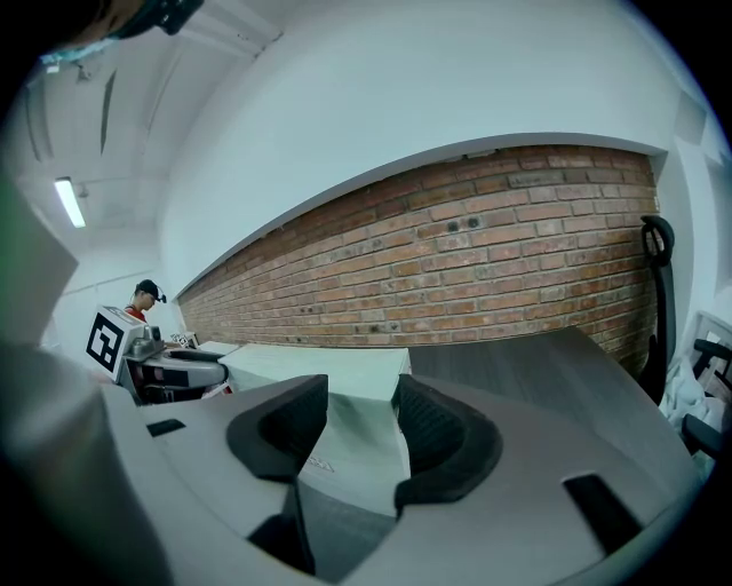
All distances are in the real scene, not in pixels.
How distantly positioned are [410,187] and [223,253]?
3.692 ft

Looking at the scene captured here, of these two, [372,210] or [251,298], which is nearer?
[372,210]

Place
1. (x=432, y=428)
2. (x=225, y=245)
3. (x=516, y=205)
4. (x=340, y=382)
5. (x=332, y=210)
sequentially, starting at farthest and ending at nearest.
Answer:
(x=225, y=245), (x=332, y=210), (x=516, y=205), (x=340, y=382), (x=432, y=428)

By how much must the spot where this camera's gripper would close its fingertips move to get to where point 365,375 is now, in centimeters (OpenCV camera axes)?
(0.8, 0.4, 0.1)

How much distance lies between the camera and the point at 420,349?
66.5 centimetres

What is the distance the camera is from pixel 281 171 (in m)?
0.598

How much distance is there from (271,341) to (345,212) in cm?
100.5

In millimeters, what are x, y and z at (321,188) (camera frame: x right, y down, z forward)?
(-150, -359, 551)

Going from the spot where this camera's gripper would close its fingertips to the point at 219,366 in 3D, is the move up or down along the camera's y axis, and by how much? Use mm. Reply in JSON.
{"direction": "down", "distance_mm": 39}

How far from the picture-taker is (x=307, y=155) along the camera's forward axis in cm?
53.8

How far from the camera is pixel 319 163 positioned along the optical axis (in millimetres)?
530

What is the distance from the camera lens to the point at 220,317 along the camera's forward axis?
145.0cm

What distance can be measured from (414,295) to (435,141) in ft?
1.722

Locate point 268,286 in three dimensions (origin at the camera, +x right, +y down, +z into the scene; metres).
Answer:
(-0.597, -0.018, 0.992)

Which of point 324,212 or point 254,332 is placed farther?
point 254,332

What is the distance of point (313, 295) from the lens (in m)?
0.857

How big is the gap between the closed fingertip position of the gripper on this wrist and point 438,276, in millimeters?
580

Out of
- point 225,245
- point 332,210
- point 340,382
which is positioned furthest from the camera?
point 225,245

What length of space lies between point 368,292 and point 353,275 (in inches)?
3.88

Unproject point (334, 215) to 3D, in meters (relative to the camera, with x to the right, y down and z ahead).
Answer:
(-0.129, -0.320, 0.708)

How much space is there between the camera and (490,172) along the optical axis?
44.3 centimetres

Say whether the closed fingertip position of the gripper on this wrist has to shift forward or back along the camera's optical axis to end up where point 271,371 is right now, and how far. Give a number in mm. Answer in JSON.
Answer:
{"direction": "forward", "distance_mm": 19}

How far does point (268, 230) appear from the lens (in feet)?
2.591

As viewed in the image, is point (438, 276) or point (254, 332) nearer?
point (438, 276)

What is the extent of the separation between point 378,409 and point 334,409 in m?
0.031

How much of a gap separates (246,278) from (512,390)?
4.816 feet

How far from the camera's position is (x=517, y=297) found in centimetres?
50.2
